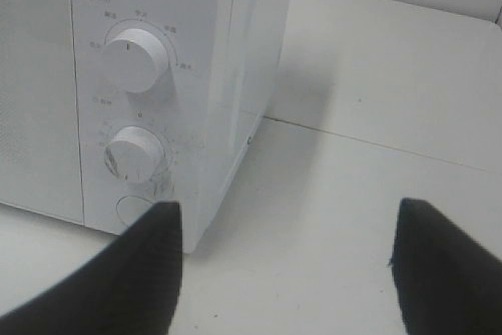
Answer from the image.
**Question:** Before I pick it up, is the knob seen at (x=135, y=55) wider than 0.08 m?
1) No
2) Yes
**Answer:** 1) No

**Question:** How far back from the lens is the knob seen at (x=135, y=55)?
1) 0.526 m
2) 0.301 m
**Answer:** 2) 0.301 m

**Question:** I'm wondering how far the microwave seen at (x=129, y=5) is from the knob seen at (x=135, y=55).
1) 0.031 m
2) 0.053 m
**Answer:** 1) 0.031 m

